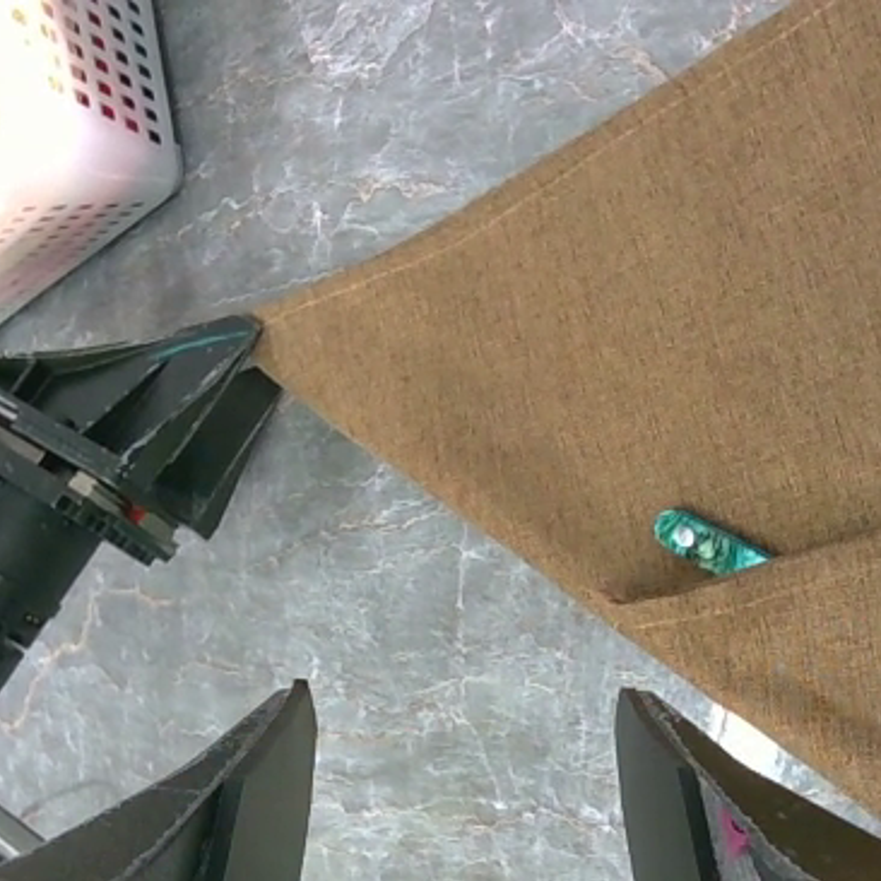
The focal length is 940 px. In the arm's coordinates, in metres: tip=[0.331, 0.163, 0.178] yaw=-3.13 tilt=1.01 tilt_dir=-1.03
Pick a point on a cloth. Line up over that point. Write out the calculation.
Cloth: at (879, 299)
Spot straight below the gripper: (803, 631)
Error right in the picture ≈ 0.018 m
Error up in the picture ≈ 0.092 m
Picture right, in the arm's axes = (cos(yaw), sin(yaw)) = (cos(-3.13), sin(-3.13)) = (-1.000, -0.012)
Picture up, in the arm's axes = (-sin(yaw), cos(yaw)) = (0.012, -1.000)
Move = error right × picture right + error up × picture up = 0.018 × (-1.000, -0.012) + 0.092 × (0.012, -1.000) = (-0.017, -0.092) m
Target = tip + move = (0.331, 0.163) + (-0.017, -0.092) = (0.314, 0.071) m
Length of the move = √((-0.017)² + (-0.092)²) = 0.094 m
Lined up before the move (within 0.02 m)? 0.094 ≥ 0.02, so no
